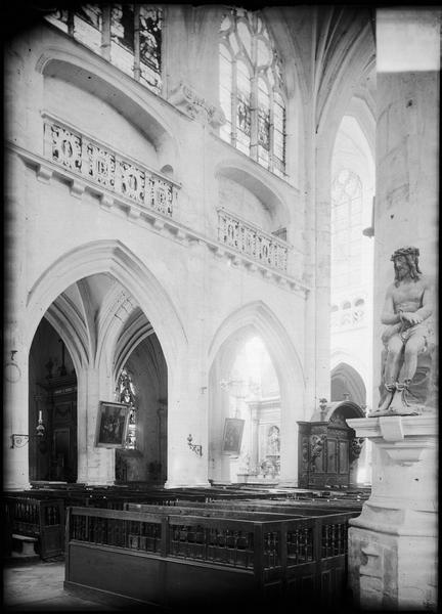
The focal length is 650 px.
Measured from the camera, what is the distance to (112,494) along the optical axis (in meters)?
9.38

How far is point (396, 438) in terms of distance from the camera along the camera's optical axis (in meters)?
4.61

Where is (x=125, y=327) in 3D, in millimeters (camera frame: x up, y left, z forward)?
(-576, 2629, 17859)

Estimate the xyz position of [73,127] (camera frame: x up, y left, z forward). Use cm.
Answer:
(322, 265, 1166)

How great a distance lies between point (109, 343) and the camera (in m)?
16.6

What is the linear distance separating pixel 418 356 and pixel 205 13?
13.2 m

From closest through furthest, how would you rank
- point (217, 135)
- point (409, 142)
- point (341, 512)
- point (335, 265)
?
point (409, 142), point (341, 512), point (217, 135), point (335, 265)

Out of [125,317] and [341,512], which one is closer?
[341,512]

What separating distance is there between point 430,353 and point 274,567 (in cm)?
186

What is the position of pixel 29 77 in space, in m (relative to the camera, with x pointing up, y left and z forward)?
(3.90, 3.26, 11.04)

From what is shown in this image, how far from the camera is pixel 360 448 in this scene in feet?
54.8

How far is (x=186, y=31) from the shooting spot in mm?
14766

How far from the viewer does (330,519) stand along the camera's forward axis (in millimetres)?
5254

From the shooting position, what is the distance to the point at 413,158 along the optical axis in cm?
516

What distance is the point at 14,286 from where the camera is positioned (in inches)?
401

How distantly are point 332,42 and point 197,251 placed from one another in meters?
8.72

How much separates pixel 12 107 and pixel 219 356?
10.9 meters

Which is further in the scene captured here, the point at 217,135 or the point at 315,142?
the point at 315,142

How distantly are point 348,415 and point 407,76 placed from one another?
12599 mm

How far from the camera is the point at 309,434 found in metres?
16.0

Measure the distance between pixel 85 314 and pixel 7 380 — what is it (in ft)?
21.1

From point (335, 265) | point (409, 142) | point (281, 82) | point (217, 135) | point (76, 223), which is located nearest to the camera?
point (409, 142)

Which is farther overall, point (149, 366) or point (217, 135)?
point (149, 366)
